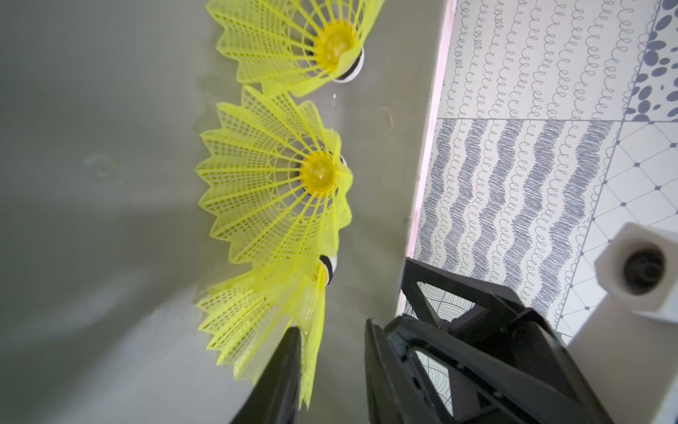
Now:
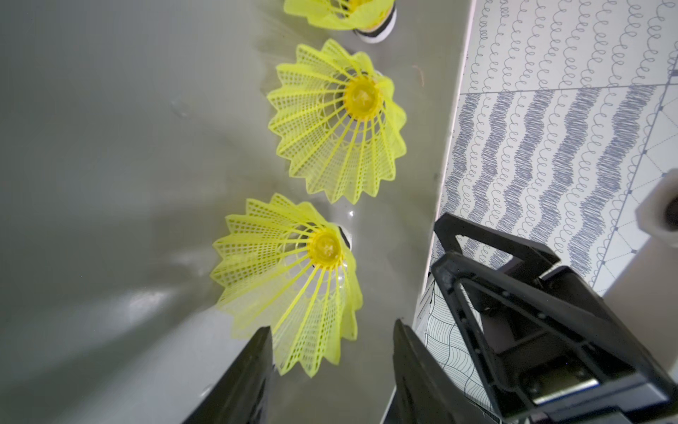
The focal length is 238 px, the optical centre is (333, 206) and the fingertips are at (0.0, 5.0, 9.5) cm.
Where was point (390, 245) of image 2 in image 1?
[360, 286]
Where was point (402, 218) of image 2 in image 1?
[373, 259]
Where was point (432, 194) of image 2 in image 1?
[402, 236]
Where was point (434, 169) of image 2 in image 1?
[404, 213]
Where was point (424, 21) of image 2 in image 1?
[393, 64]
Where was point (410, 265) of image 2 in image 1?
[380, 308]
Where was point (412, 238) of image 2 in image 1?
[382, 279]
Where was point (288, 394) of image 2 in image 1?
out of view
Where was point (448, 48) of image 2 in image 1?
[416, 92]
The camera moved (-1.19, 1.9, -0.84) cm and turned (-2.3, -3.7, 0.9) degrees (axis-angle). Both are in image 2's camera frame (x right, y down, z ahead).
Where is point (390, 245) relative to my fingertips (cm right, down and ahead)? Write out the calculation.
Same point in image 1: (360, 286)
Lens distortion: small
Without the rotation = (360, 286) rotated by (2.3, 3.7, -0.9) degrees = (376, 276)
Disparity in y = 276 - 245 = 31 px
Pixels from centre = 276 - 206 = 70 px
Depth = (focal length * move down - pixels from centre * move ahead) / disparity = (238 * 1.9 - 70 * (-0.84)) / 31 = (452.2 - (-58.8)) / 31 = 511 / 31 = 16.5 cm
Right of the camera ~ 3.9 cm
Down from the camera ~ 2.5 cm
Offset = (right, down, depth) - fingertips = (3.9, 2.5, 16.5) - (0.0, 5.0, 9.5) = (3.9, -2.5, 7.0) cm
If I closed now, would that point be between the fingertips? no
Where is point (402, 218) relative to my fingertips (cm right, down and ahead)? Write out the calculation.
Same point in image 1: (373, 259)
Lens distortion: small
Without the rotation = (373, 259) rotated by (2.3, 3.7, -0.9) degrees = (389, 249)
Disparity in y = 249 - 218 = 31 px
Pixels from centre = 249 - 206 = 43 px
Depth = (focal length * move down - pixels from centre * move ahead) / disparity = (238 * 1.9 - 43 * (-0.84)) / 31 = (452.2 - (-36.12)) / 31 = 488.32 / 31 = 15.8 cm
Right of the camera = (x - centre x) * depth / focal length = (402 - 333) * 15.8 / 238 = 4.6 cm
Down from the camera = (y - centre y) * depth / focal length = (218 - 206) * 15.8 / 238 = 0.8 cm
Offset = (right, down, depth) - fingertips = (4.6, 0.8, 15.8) - (0.0, 5.0, 9.5) = (4.6, -4.2, 6.3) cm
If I closed now, would that point be between the fingertips? no
